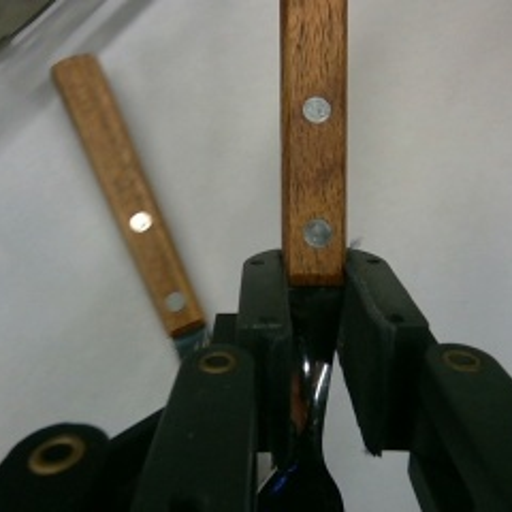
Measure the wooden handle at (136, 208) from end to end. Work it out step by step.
Real size: about 9.8 cm
Endpoints: (70, 59), (191, 330)
Size in the image = sqrt((191 - 70)^2 + (330 - 59)^2) = 297 px
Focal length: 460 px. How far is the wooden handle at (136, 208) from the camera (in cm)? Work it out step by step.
Depth = focal length * real size / size in the image = 460 * 9.8 / 297 = 15.2 cm
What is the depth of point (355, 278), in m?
0.085
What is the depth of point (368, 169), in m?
0.173
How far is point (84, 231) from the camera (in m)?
0.154
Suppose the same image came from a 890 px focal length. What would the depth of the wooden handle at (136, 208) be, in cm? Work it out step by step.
Depth = focal length * real size / size in the image = 890 * 9.8 / 297 = 29.4 cm
